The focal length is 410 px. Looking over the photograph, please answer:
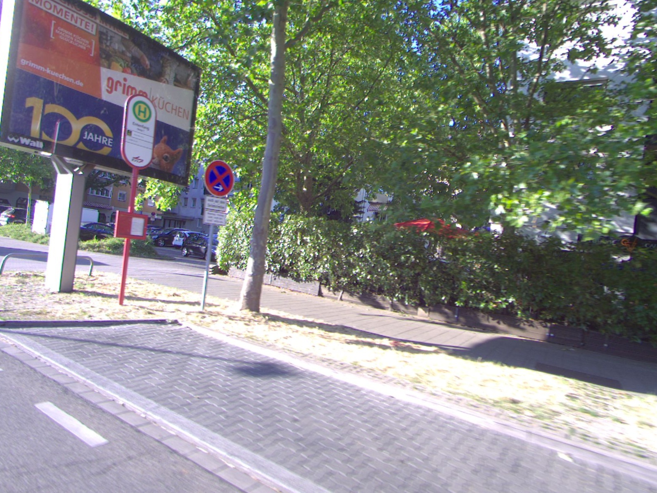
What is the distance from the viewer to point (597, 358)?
8126mm

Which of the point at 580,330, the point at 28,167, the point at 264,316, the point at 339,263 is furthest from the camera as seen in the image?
the point at 28,167

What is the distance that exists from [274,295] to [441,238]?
505 centimetres

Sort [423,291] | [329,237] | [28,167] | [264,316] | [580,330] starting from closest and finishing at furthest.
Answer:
[264,316] → [580,330] → [423,291] → [329,237] → [28,167]

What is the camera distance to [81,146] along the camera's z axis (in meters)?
8.22

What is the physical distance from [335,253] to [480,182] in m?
6.25

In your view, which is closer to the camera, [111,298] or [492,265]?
[111,298]

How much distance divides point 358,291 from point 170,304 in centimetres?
577

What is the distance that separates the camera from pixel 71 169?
26.5ft

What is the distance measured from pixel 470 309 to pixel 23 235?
22.0 m

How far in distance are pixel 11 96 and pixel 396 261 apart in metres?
8.67

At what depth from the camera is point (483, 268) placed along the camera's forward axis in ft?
32.1

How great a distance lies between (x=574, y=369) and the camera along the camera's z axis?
6932mm

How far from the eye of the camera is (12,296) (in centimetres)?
729

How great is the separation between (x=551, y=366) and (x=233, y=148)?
8.64 m

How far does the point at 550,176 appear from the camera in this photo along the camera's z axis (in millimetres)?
5533

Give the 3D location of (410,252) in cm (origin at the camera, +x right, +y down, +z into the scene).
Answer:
(225, 16, 1091)

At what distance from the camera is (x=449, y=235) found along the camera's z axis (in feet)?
33.7

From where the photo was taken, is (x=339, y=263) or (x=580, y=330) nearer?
(x=580, y=330)

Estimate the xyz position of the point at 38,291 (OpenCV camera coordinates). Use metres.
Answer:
(-5.55, 0.84, 8.00)

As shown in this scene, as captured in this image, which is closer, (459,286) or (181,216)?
(459,286)

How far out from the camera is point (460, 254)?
33.9 feet

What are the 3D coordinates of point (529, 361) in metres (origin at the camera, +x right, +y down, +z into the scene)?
(3.70, 2.03, 7.23)
